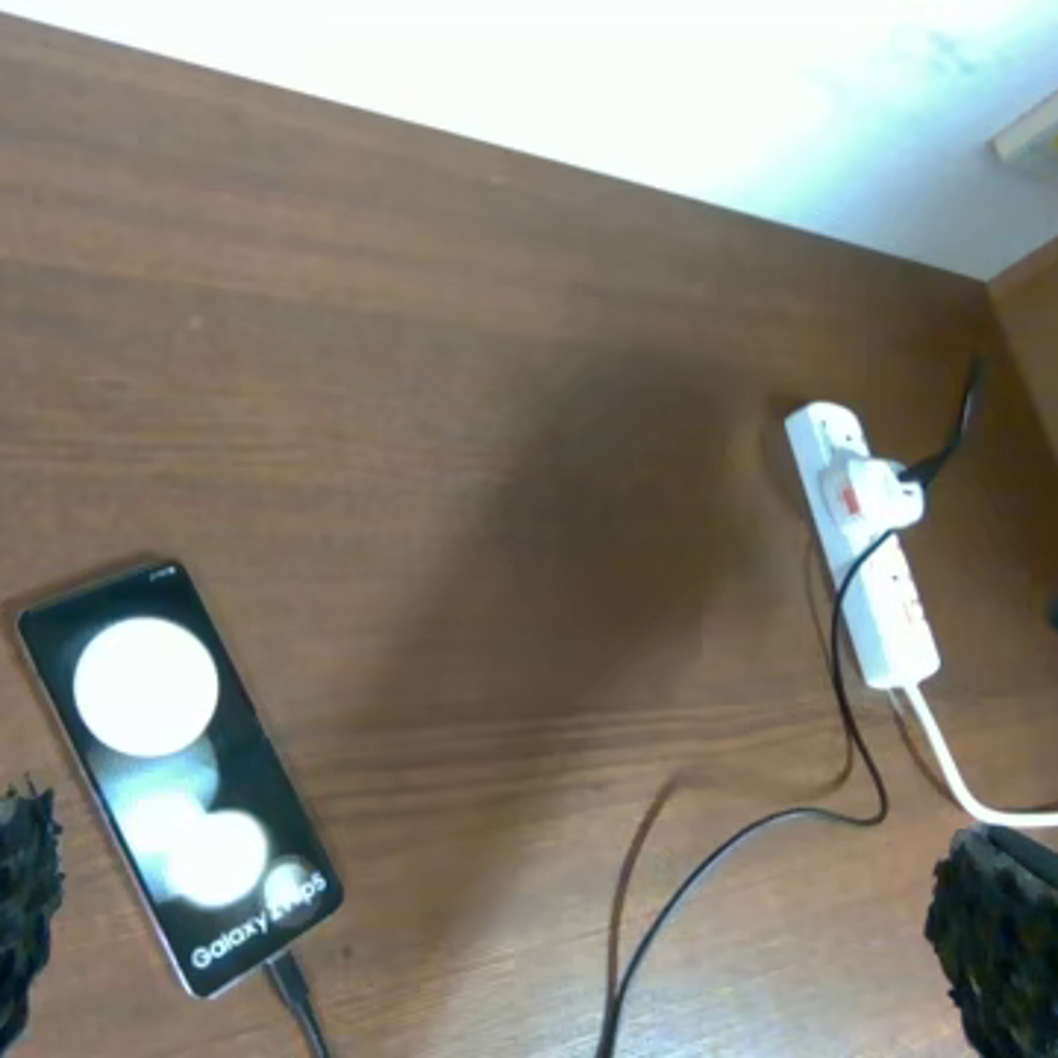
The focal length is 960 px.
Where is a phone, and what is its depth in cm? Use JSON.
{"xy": [139, 677], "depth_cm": 38.4}
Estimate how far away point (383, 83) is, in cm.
57.6
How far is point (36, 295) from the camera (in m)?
0.428
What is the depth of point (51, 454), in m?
0.404
